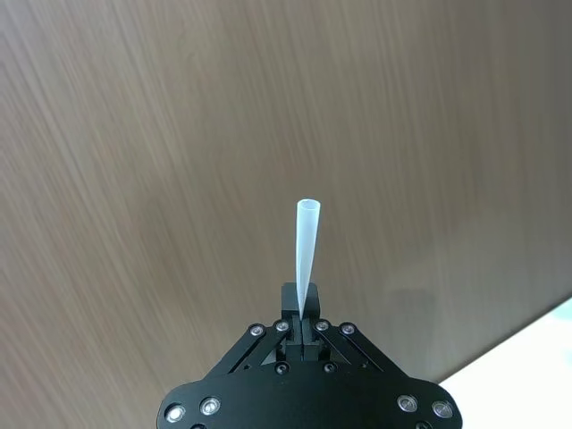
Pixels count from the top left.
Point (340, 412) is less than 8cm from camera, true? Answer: no
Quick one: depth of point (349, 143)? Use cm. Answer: Its depth is about 36.9cm.
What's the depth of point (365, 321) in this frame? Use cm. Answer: Estimated at 42.3cm.
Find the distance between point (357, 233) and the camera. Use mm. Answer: That's 395mm.
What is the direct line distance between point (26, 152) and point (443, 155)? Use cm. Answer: Roughly 41.9cm.
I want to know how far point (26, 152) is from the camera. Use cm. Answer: It's roughly 25.9cm from the lens.
